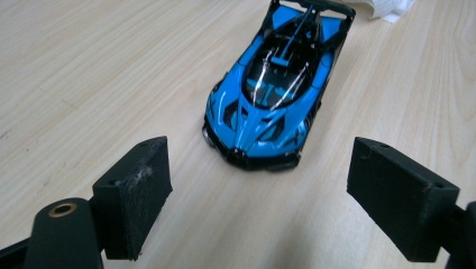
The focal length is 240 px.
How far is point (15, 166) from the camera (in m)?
0.159
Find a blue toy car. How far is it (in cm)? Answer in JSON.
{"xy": [263, 103], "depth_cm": 15.1}
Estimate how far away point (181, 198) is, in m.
0.144
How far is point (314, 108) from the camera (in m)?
0.153
